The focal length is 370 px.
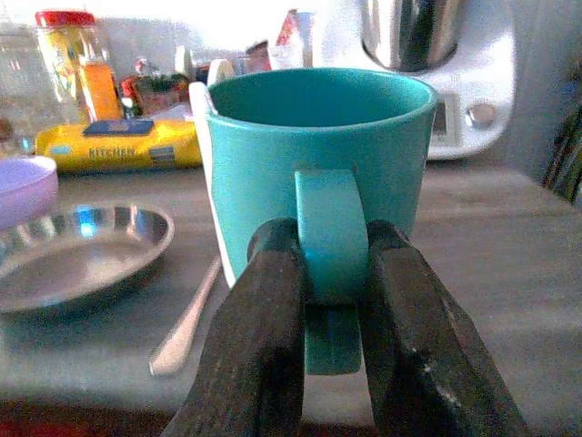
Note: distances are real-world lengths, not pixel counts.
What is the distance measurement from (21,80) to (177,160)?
516 millimetres

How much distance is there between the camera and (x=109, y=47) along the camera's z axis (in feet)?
2.623

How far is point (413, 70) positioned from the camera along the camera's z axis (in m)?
0.539

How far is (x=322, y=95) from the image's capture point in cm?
16.8

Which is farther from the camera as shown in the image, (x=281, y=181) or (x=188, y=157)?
(x=188, y=157)

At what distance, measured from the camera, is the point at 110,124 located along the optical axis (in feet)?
1.789

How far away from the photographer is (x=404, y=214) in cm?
12.5

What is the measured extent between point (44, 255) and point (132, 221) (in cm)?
7.1

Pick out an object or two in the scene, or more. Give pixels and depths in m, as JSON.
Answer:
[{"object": "yellow packet", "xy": [118, 146], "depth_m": 0.514}]

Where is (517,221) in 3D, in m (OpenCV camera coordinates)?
(0.218, 0.007, 0.355)

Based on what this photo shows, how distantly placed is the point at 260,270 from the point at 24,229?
0.333 meters

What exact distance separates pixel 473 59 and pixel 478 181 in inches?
7.78

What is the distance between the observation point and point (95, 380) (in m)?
0.210

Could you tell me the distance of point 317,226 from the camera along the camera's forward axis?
79 mm

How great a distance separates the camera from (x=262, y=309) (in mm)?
62

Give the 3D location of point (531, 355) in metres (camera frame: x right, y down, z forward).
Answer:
(0.136, 0.080, 0.209)

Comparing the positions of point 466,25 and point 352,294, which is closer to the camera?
point 352,294

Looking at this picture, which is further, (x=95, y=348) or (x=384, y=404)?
(x=95, y=348)
